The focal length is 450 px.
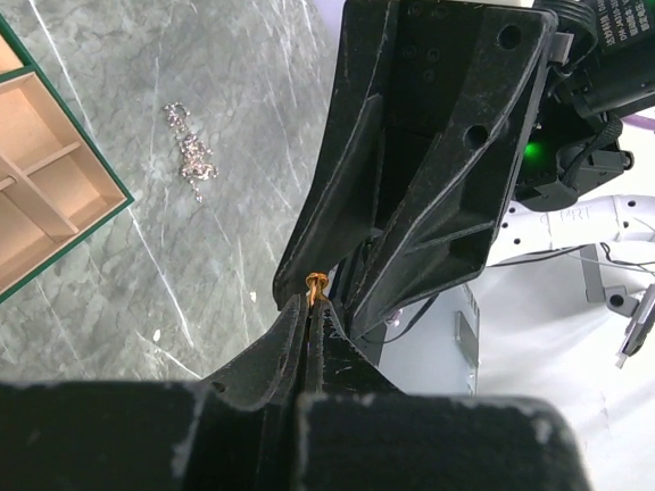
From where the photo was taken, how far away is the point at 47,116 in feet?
0.842

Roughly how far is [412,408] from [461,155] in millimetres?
131

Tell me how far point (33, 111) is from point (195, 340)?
18.0 centimetres

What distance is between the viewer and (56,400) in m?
0.033

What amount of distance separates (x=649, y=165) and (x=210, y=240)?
32.5 cm

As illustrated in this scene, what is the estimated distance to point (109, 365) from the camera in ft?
0.887

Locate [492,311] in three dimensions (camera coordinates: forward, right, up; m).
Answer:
(1.185, 0.444, -0.179)

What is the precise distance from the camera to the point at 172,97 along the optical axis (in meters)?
0.357

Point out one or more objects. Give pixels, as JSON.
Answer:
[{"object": "fine pale chain", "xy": [190, 150]}]

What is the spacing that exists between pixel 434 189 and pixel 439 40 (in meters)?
0.060

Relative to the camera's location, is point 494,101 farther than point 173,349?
No

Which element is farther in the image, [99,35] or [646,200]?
[646,200]

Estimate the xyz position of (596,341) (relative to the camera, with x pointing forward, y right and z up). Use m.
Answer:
(1.179, 0.726, -0.259)

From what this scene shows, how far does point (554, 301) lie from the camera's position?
1131mm

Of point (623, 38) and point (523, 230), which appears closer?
point (623, 38)

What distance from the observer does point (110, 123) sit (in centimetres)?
30.4

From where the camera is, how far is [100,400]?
0.108 feet

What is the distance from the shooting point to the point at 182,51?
376 millimetres
